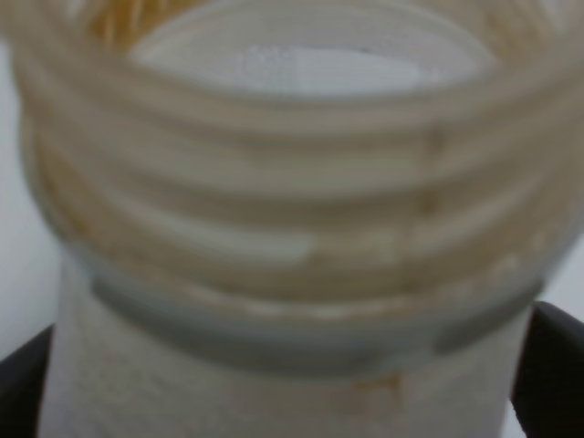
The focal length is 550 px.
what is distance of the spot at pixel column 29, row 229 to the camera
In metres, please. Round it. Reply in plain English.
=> Along the camera's viewing axis, the spot at pixel column 29, row 229 is 0.20 m out.
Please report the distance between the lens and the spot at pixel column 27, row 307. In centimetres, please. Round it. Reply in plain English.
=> The depth of the spot at pixel column 27, row 307 is 18 cm.
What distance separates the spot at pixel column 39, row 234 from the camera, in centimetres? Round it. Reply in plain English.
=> The range from the camera to the spot at pixel column 39, row 234 is 20 cm.
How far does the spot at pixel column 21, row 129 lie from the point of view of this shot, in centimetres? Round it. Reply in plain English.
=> The spot at pixel column 21, row 129 is at a depth of 23 cm.
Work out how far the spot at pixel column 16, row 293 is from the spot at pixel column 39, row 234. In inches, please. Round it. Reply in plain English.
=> Going straight from the spot at pixel column 16, row 293 to the spot at pixel column 39, row 234 covers 1 in.
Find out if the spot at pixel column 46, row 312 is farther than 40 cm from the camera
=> no
